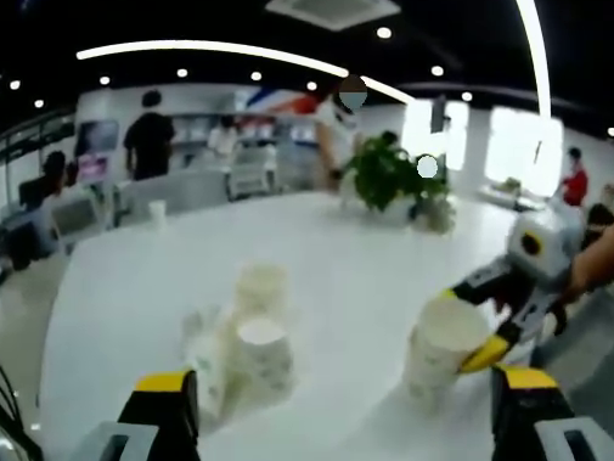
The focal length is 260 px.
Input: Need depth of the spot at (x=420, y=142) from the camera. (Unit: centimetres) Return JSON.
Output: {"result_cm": 552.1}
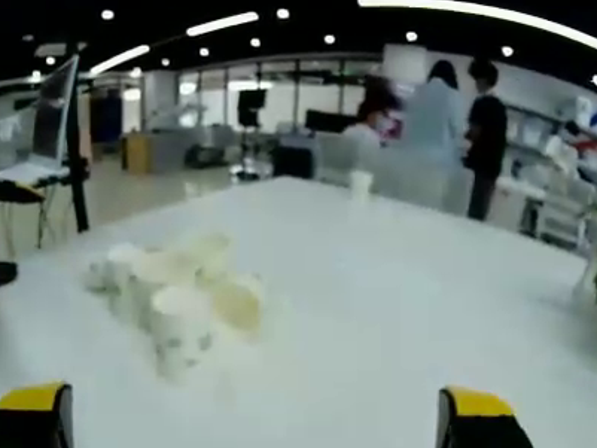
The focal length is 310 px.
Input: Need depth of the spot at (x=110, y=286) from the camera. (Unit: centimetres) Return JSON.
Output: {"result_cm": 32.6}
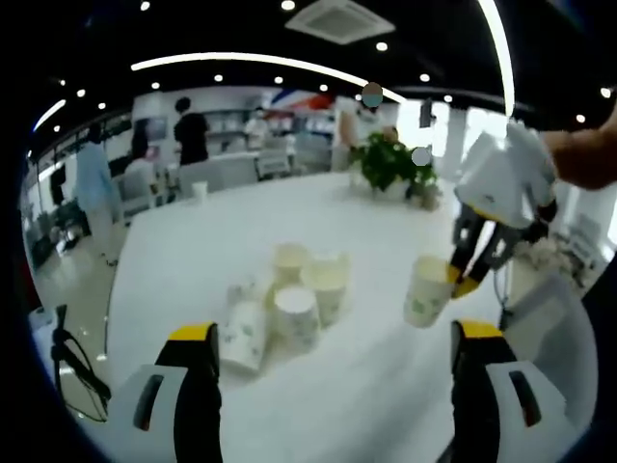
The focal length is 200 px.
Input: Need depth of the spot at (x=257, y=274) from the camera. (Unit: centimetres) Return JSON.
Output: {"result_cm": 41.1}
